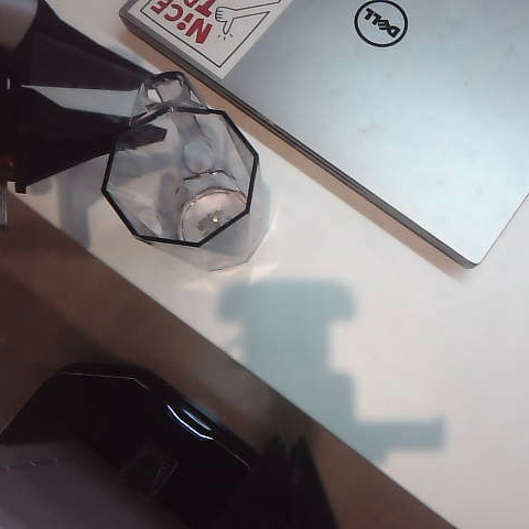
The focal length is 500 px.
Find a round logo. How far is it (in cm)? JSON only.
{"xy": [380, 21], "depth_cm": 37.9}
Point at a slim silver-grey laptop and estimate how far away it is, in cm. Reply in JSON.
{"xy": [439, 105], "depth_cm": 36.7}
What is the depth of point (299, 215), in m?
0.368
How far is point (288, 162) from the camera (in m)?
0.376
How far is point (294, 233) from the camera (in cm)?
36.5
